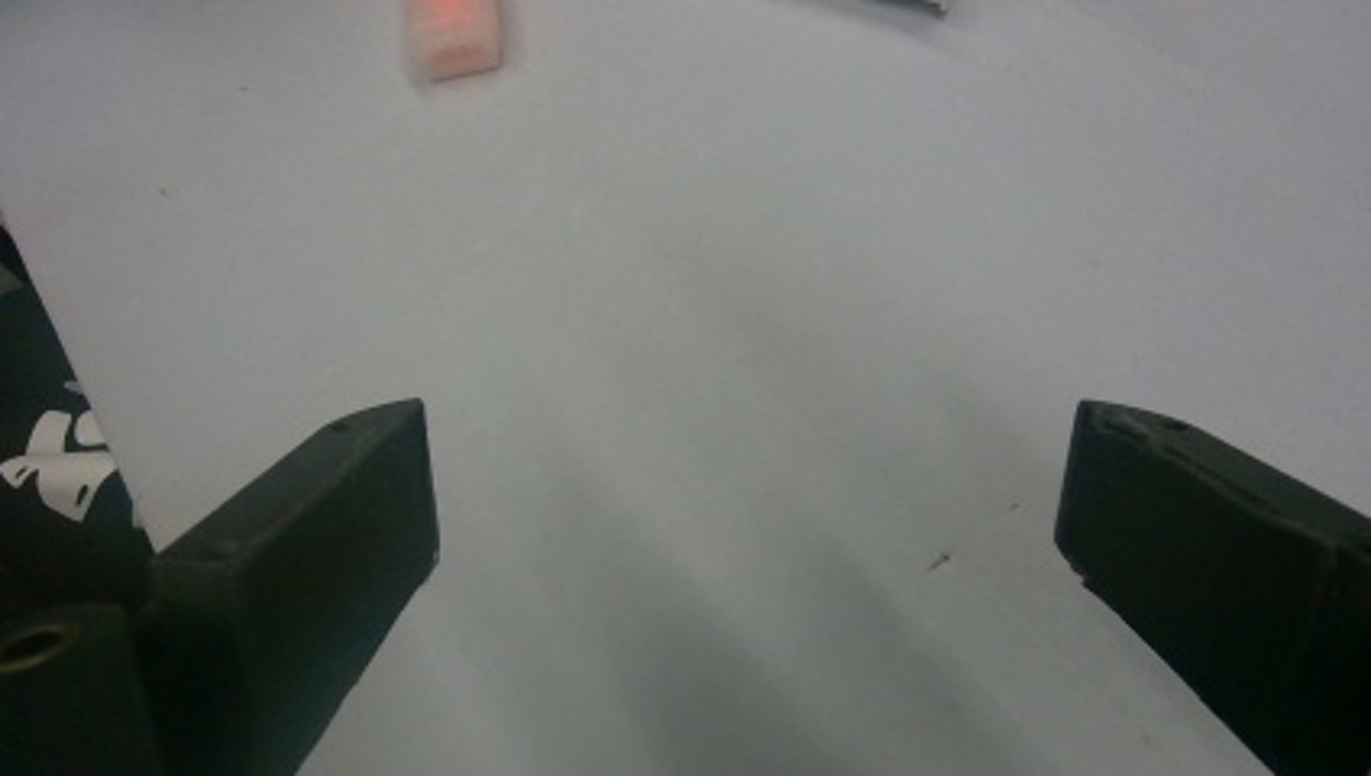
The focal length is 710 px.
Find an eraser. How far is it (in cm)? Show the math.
Location: (464, 37)
Edges: (409, 40), (499, 40)
Span in pixels = 499 - 409 = 90 px
Real span ≈ 2.9 cm
Depth = focal length · real span / span in pixels = 710 · 2.9 / 90 = 22.9 cm
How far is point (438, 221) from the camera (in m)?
0.184
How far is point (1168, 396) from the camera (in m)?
0.146
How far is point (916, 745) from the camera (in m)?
0.121
